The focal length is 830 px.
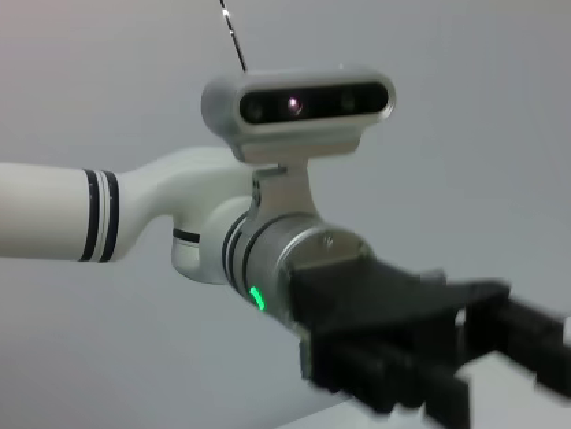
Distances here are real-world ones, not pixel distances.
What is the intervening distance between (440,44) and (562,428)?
1.402ft

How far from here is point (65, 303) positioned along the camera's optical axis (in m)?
0.832

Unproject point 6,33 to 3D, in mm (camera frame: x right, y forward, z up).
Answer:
(-261, 817, 169)

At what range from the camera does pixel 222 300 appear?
33.52 inches

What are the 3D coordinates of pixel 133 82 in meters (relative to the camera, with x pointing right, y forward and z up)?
(-0.147, 0.832, 0.128)

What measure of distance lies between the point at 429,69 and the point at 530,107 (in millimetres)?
117

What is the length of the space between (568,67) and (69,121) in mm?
515

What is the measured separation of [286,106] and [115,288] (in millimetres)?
470

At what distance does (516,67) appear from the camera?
34.31 inches

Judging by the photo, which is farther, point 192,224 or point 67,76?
point 67,76

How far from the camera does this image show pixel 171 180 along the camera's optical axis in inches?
20.66

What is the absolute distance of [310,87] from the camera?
1.376ft

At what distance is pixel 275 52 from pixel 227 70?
52 mm

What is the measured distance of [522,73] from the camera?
0.872 m

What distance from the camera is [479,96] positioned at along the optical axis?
869 millimetres

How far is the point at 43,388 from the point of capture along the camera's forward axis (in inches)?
32.78

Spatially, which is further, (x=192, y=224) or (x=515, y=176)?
(x=515, y=176)

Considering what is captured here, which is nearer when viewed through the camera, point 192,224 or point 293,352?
point 192,224

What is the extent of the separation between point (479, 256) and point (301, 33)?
29.8 cm

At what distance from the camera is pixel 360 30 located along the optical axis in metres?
0.856

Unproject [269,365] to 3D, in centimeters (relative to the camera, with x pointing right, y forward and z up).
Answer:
(-1.7, 85.8, -15.7)
